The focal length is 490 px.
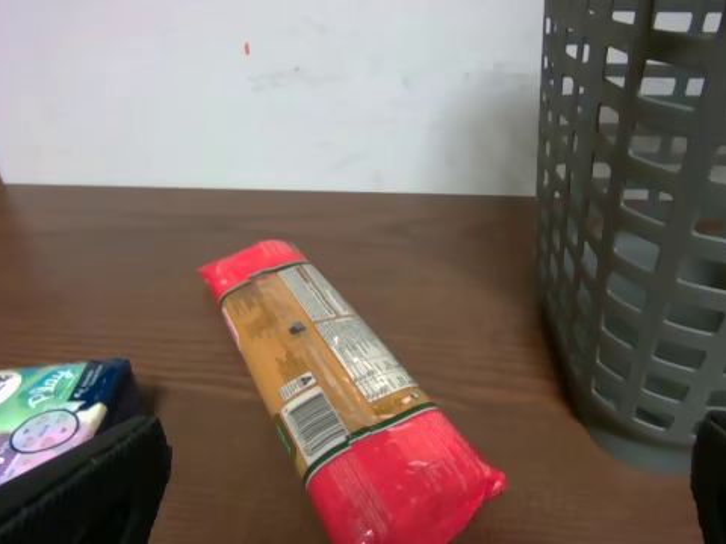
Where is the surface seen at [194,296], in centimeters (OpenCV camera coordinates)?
(-14.5, 2.2, 43.7)

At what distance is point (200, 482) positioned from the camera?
276 mm

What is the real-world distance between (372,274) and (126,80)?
39.6 centimetres

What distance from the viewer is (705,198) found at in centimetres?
16.0

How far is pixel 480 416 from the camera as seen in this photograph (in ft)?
1.00

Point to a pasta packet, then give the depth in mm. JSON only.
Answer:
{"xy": [344, 395], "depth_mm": 286}

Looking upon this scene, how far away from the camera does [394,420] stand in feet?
0.88

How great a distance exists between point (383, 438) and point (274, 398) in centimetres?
7.7

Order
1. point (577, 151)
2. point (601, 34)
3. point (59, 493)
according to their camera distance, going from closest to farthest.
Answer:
1. point (59, 493)
2. point (601, 34)
3. point (577, 151)

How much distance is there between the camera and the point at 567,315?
0.29 metres

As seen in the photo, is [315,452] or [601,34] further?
[315,452]

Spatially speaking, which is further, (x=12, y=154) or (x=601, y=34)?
(x=12, y=154)

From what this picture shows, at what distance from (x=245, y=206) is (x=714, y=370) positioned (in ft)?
1.69

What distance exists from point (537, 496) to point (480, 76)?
443 millimetres

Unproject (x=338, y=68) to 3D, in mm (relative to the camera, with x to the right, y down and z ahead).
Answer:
(-27, -230, 558)

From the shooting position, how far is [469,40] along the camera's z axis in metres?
0.52

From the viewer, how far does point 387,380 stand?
0.29 m

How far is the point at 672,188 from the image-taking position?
0.550ft
